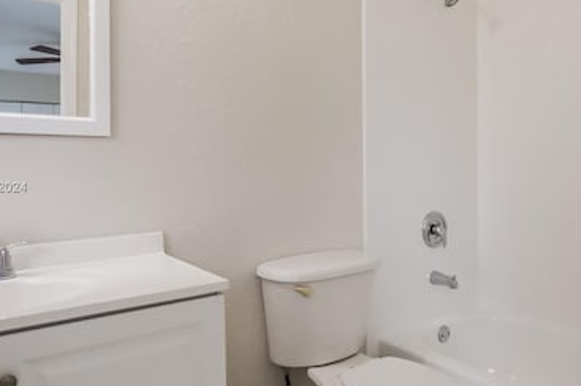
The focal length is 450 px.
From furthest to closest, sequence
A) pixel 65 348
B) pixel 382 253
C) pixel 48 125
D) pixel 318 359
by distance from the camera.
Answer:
pixel 382 253 > pixel 318 359 > pixel 48 125 > pixel 65 348

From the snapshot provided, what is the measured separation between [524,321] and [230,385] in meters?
1.38

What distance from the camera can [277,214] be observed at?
1.65m

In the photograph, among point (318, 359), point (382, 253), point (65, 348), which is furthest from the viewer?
point (382, 253)

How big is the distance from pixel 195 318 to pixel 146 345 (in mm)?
108

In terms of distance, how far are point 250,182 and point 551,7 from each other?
1561 millimetres

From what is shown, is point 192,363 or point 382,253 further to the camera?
point 382,253

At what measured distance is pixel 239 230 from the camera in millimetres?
1563

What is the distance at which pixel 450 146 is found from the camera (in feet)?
6.95

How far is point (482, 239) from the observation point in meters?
2.24

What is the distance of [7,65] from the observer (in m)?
1.23

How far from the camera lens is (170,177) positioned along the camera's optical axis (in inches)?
56.4

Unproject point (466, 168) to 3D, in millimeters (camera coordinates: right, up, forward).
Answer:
(880, 123, 2191)

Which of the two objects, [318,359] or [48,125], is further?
[318,359]

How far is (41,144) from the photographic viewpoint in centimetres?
125

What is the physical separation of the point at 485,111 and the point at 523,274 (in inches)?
32.2

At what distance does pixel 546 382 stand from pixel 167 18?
6.79ft

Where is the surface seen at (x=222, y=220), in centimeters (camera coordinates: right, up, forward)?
(-22, -9, 153)

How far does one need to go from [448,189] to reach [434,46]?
668 mm

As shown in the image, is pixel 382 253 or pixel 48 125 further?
pixel 382 253

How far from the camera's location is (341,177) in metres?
1.79

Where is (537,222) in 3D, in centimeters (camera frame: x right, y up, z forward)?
(115, -14, 201)

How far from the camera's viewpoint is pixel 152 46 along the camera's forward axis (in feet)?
4.56
